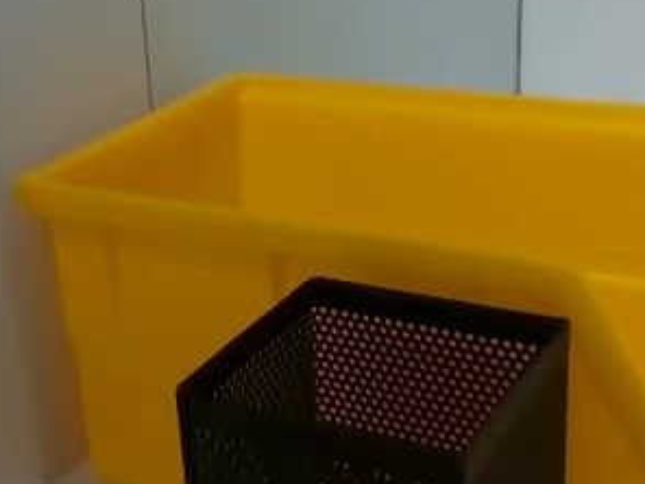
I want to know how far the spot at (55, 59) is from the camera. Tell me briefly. It's about 44.3 cm away.
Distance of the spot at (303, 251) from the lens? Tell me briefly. Depth: 37.5 cm.
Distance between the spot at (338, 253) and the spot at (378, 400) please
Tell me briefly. Somewhere around 4.1 cm.
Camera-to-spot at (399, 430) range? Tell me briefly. It's roughly 36.6 cm from the lens.
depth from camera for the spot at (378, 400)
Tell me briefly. 36.7 cm, roughly.
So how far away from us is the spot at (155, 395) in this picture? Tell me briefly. Somewhere near 43.2 cm.
